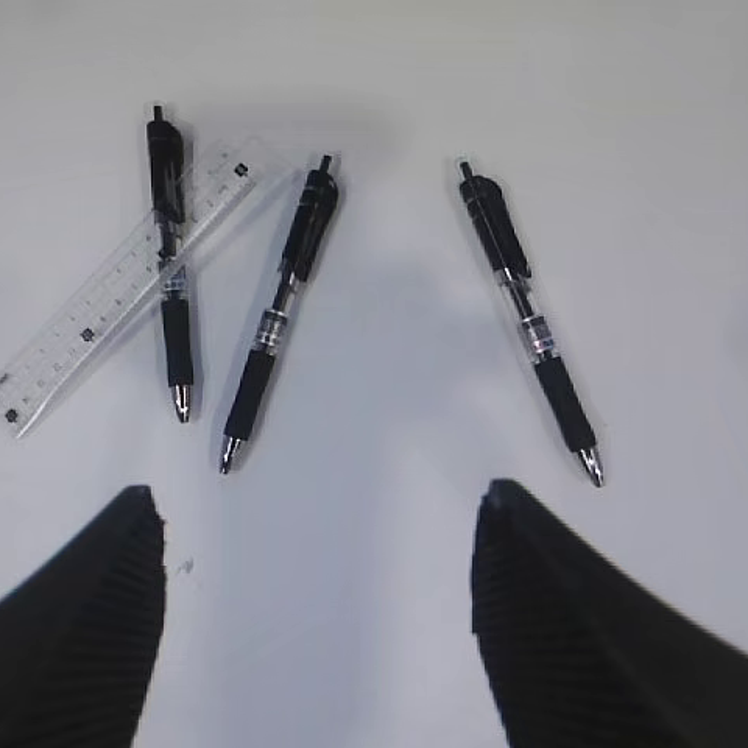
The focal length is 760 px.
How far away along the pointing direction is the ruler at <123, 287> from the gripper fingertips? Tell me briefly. 8.8 in more.
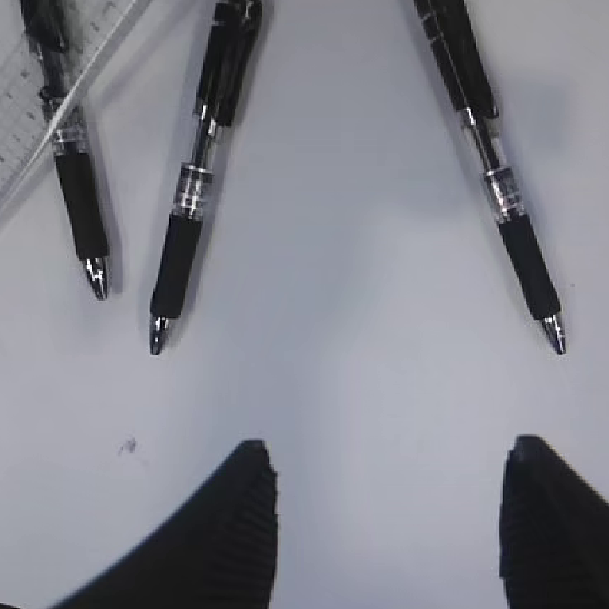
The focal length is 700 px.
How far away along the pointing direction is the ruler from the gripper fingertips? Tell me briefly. 6.5 in more.
